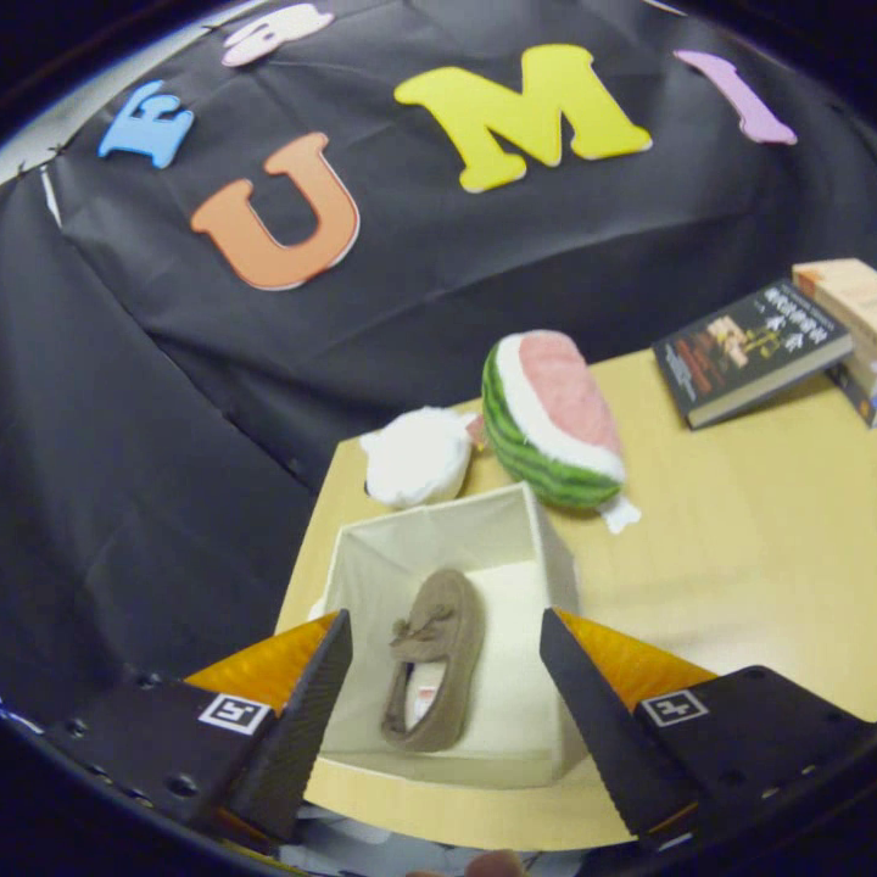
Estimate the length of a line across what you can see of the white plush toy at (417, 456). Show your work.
Real size ≈ 14.3 cm
Endpoints: (369, 464), (471, 449)
Apparent size = √((471 - 369)² + (464 - 449)²) = 103 px
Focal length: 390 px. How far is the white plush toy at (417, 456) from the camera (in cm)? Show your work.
Depth = focal length × real size / apparent size = 390 × 14.3 / 103 = 54.1 cm
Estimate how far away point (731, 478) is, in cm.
36.7
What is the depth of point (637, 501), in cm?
41.6
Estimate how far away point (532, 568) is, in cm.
40.7
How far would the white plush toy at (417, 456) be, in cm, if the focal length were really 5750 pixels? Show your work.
Depth = focal length × real size / apparent size = 5750 × 14.3 / 103 = 798.3 cm
